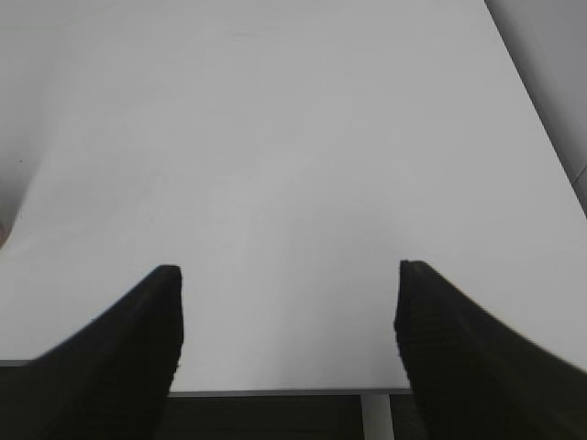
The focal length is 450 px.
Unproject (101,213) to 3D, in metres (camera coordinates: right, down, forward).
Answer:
(-0.179, 0.009, 0.417)

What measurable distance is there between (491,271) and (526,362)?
0.326 m

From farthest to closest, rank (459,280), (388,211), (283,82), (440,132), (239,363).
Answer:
(283,82) > (440,132) > (388,211) > (459,280) > (239,363)

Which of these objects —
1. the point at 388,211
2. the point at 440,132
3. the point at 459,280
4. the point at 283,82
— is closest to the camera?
the point at 459,280

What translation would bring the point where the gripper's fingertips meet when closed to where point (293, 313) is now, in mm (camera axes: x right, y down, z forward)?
(0, 62, 237)

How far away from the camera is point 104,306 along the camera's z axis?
0.364 m

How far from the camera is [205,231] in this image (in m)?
0.403

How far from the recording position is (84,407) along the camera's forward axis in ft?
0.218

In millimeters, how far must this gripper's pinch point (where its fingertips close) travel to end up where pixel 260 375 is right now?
234

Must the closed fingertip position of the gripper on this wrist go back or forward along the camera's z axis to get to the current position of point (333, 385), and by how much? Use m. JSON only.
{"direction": "forward", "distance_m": 0.205}

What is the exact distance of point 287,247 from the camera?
392mm

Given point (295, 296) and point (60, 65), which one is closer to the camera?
point (295, 296)

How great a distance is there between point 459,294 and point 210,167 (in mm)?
372

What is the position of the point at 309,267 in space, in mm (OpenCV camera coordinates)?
(12, 54, 381)

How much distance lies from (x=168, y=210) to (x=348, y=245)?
0.552 feet

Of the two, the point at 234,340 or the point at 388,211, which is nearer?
the point at 234,340

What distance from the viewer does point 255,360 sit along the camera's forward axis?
1.106ft

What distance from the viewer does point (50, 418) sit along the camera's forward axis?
0.195ft

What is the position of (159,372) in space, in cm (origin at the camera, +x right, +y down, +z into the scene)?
(-3.1, 3.8, 10.1)

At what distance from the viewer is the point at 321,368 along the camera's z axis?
0.333 m

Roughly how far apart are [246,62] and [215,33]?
0.074 meters

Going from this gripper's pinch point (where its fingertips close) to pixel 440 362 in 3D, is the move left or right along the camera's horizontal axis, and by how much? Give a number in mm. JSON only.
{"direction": "right", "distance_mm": 31}

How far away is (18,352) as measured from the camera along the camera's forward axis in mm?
344

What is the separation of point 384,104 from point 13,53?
0.458 meters

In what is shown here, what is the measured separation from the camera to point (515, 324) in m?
0.348

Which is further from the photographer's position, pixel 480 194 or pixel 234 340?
pixel 480 194

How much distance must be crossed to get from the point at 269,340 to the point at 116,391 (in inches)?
10.89
